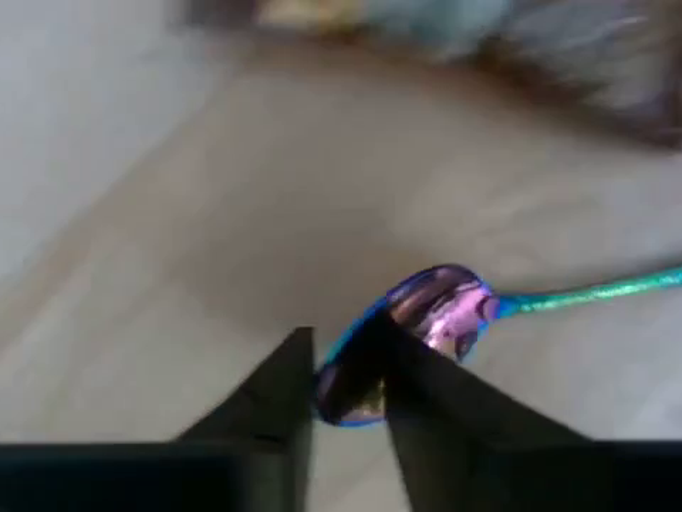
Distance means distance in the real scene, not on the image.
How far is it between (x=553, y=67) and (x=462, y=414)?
65 mm

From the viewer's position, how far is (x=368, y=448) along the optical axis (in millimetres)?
112

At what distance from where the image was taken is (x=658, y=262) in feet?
0.360

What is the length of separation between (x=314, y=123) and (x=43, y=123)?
0.050 m

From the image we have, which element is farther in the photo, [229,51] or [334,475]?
[334,475]

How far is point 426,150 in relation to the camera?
9.4cm

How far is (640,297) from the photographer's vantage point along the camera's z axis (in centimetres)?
11.2

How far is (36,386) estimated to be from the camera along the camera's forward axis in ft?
0.292

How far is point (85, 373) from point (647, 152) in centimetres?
12.6

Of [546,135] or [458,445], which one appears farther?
[546,135]

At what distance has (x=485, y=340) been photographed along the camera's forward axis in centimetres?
10.8

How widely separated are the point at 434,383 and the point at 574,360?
2.10 inches

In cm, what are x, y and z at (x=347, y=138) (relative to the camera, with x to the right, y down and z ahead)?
(0.1, -2.3, 9.0)

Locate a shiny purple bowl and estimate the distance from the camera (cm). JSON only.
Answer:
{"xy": [445, 307], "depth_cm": 10.3}

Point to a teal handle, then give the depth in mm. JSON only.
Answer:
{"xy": [637, 285], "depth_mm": 110}

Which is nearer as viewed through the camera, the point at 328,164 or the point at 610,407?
the point at 328,164

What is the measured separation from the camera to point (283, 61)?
0.084 m

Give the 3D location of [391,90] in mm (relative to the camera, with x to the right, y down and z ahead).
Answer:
(9, -31, 88)

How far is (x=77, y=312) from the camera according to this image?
87 mm
